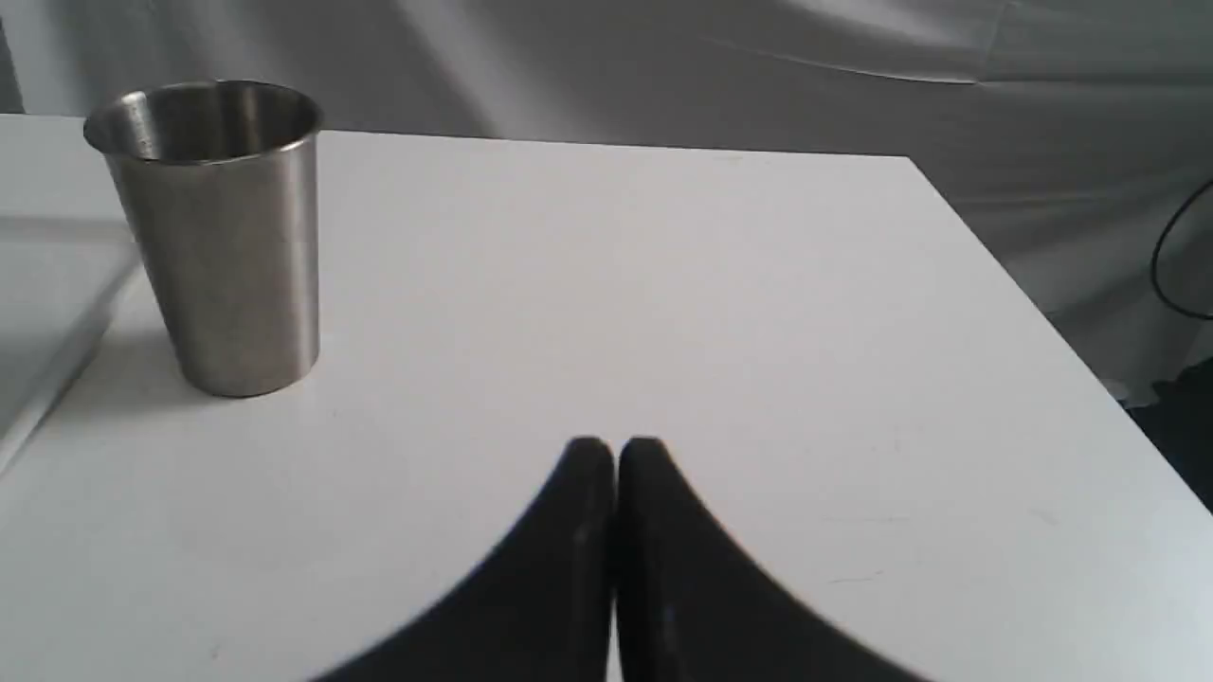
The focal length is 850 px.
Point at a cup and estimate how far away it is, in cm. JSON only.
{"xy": [219, 236], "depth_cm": 33.0}
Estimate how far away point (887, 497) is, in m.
0.376
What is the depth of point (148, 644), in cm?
27.8
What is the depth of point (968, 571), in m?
0.345
